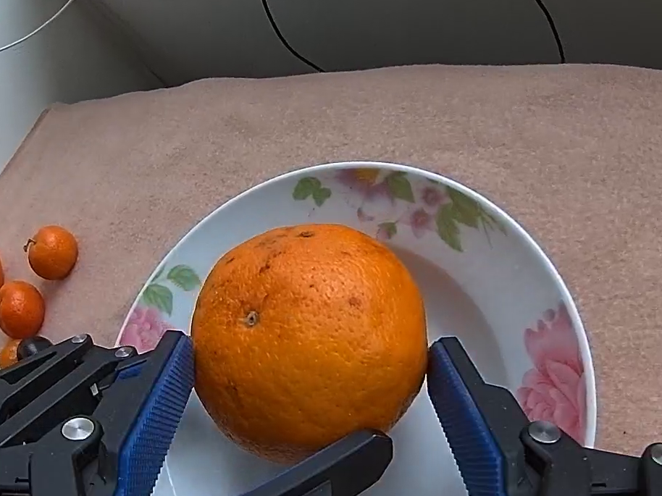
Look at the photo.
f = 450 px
(1) Can the hand, opened 3.2cm, get around the large orange near (309,334)?
Solution: No
(2) depth from camera for the large orange near (309,334)
Solution: 10.3cm
